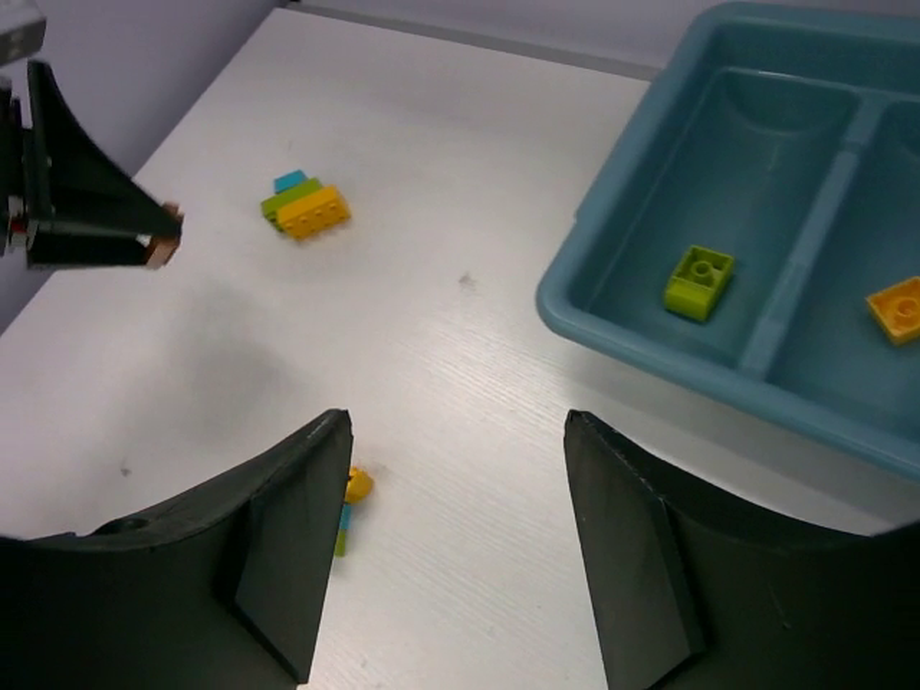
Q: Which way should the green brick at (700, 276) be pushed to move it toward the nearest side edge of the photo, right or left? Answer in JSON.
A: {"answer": "right"}
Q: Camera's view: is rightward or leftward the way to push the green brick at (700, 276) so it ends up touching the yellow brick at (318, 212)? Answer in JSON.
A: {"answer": "leftward"}
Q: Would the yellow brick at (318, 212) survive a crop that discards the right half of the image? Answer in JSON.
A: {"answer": "yes"}
